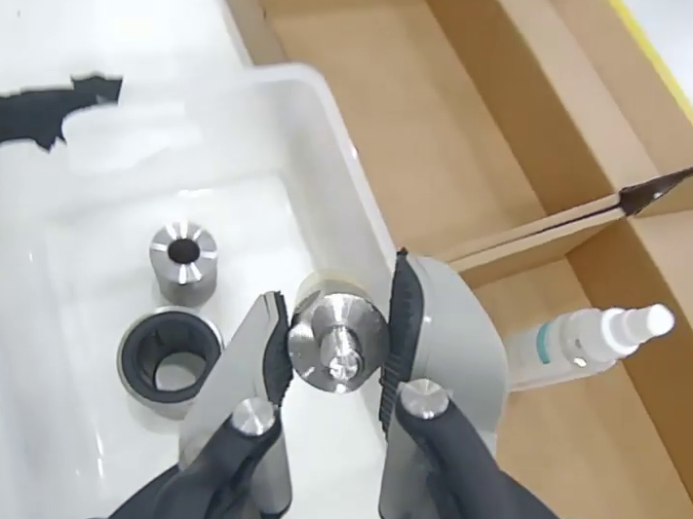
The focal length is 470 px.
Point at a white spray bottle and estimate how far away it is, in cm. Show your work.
Position in the image: (581, 344)
Edge pixels: (581, 309), (597, 373)
Apparent size = √((597 − 581)² + (373 − 309)²) = 66 px
Physical size ≈ 3.8 cm
Depth = focal length × physical size / apparent size = 470 × 3.8 / 66 = 27.1 cm
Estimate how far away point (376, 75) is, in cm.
41.4
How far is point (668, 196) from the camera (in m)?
0.345
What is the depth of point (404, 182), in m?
0.384
